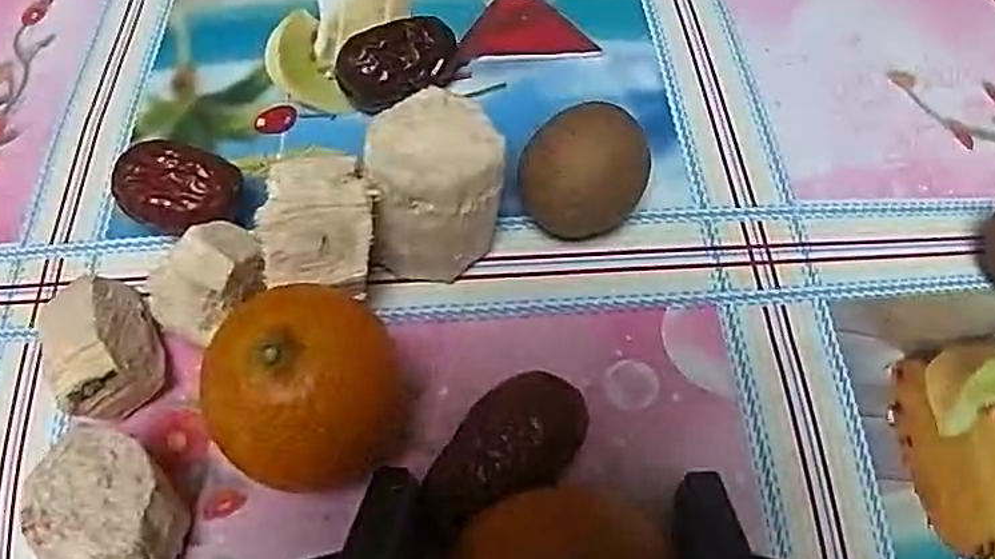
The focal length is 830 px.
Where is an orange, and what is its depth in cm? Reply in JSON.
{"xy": [300, 374], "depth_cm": 11.2}
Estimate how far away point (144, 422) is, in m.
0.131
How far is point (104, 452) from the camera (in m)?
0.111
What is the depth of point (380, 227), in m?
0.140
